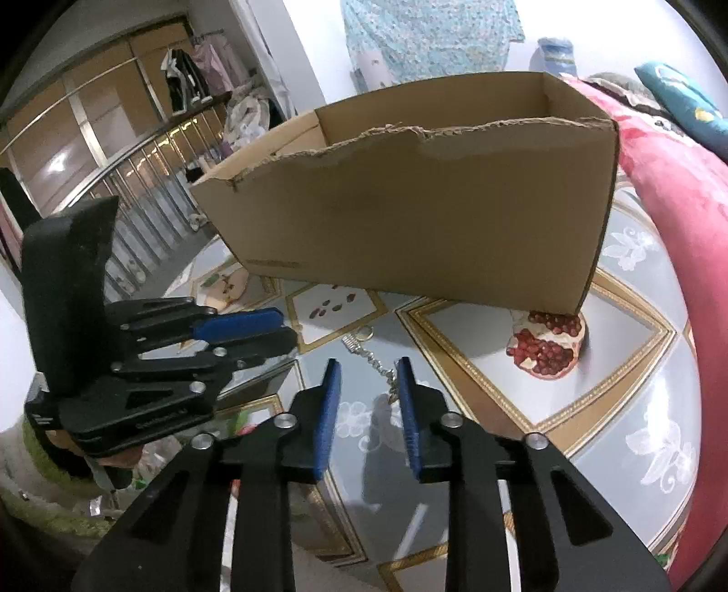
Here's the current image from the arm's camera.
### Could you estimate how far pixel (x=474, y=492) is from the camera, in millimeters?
48 millimeters

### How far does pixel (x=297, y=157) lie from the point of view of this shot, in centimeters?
12 centimeters

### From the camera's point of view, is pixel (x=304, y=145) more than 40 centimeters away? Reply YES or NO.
NO

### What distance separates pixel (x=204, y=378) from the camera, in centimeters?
11 centimeters

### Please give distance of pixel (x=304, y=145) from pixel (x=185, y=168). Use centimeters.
240 centimeters

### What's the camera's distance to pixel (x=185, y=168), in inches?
73 inches

